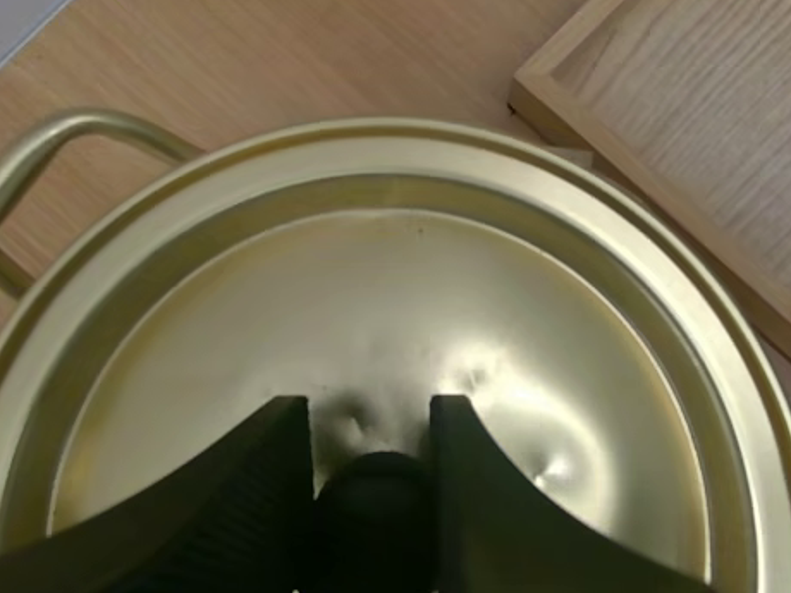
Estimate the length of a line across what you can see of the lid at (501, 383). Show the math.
Physical size ≈ 15.8 cm
Opposite edges: (7, 327), (790, 417)
Size in pixels = √((790 − 7)² + (417 − 327)²) = 788 px
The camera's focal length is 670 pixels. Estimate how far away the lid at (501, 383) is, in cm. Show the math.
Distance from the camera = focal length × physical size ÷ size in pixels = 670 × 15.8 ÷ 788 = 13.4 cm
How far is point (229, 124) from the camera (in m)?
0.239
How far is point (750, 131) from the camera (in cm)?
22.0
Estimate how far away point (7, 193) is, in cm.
14.6
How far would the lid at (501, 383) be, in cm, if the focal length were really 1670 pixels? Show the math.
Distance from the camera = focal length × physical size ÷ size in pixels = 1670 × 15.8 ÷ 788 = 33.5 cm
